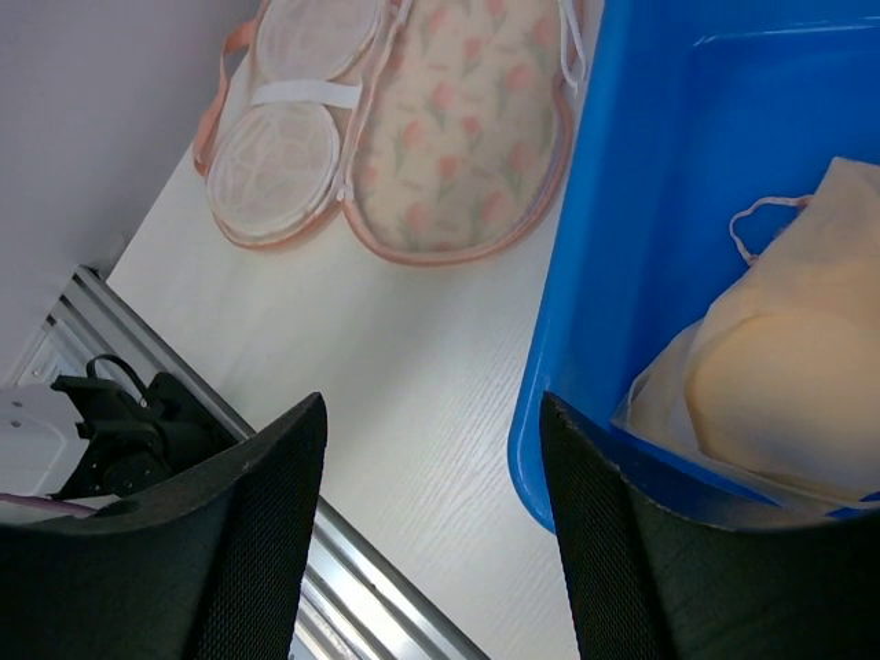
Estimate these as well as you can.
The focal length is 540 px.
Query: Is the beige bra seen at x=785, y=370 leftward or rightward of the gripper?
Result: right
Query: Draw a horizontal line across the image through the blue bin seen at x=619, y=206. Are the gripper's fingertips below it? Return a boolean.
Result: true
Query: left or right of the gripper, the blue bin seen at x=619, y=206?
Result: right
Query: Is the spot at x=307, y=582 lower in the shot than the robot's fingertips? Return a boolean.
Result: true
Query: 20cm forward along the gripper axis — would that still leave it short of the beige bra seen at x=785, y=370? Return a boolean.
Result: false
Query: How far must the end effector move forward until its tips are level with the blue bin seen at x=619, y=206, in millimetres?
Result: 186
